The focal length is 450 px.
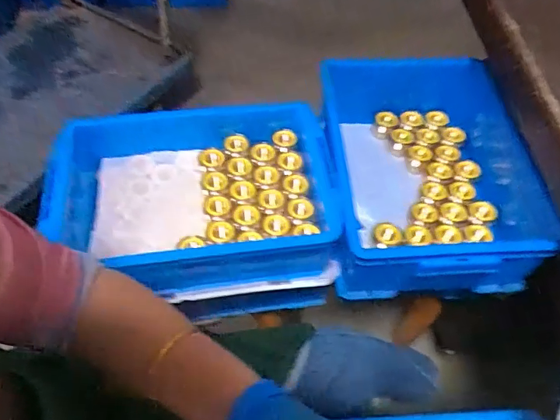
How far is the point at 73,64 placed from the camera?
1.35m

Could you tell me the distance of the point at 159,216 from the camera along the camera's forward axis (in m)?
0.61

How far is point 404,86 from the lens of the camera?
2.305 ft

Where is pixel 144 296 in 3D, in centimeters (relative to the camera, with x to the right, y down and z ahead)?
(-11.2, 7.2, 37.2)

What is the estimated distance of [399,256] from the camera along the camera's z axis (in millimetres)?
501

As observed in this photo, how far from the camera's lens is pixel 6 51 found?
4.348 feet

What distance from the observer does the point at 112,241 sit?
587mm

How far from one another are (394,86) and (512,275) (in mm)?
327

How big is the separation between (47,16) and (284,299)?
1330mm

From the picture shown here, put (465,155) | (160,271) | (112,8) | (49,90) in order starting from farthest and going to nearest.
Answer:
(112,8) > (49,90) > (465,155) > (160,271)

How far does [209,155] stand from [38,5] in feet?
4.29

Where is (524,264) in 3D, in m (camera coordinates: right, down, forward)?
(0.294, 0.065, 0.541)

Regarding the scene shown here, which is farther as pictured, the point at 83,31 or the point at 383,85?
the point at 83,31

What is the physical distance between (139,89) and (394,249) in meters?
1.15

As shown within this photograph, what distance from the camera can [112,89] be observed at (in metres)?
1.36

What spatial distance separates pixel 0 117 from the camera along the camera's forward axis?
1245mm

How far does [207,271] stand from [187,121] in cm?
21.5

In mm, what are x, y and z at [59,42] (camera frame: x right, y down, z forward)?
(-668, -508, 1362)

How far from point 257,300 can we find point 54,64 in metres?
1.07

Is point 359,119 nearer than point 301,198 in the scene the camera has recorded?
No

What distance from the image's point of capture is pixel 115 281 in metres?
0.38

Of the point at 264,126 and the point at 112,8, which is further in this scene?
the point at 112,8

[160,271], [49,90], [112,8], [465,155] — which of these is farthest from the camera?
[112,8]
